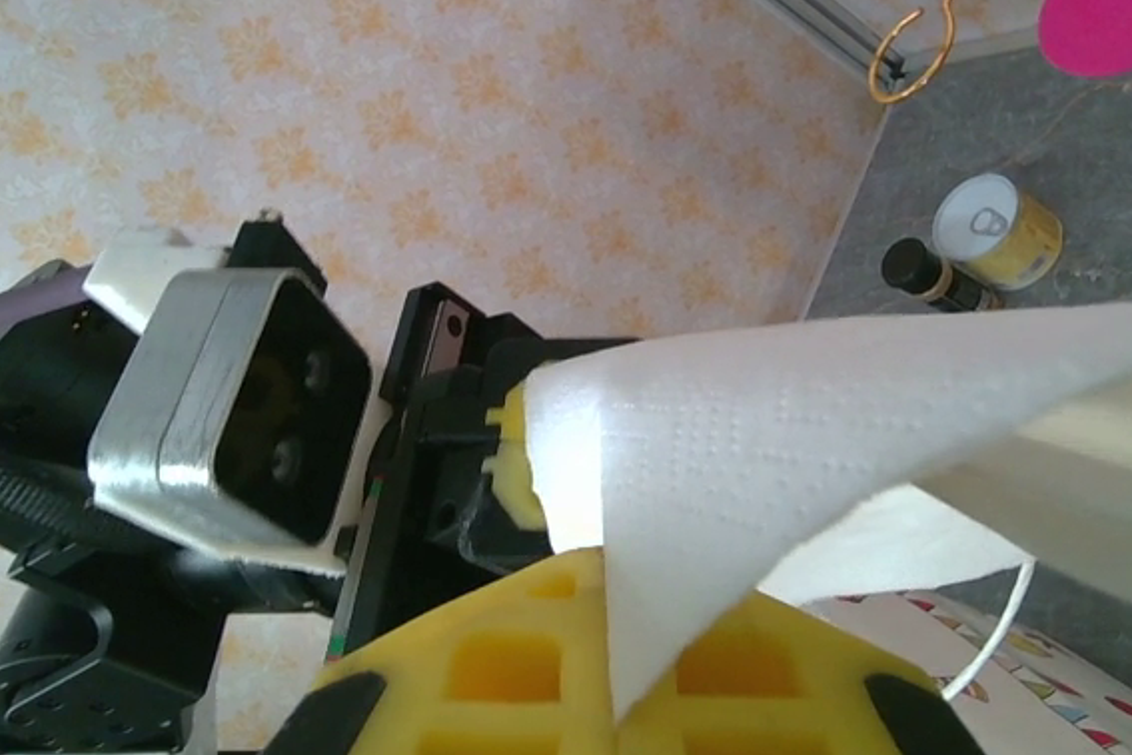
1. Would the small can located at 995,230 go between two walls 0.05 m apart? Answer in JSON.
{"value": false}
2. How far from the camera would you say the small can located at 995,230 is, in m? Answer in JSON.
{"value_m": 0.593}
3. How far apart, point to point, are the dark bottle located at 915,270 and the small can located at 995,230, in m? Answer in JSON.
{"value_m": 0.070}
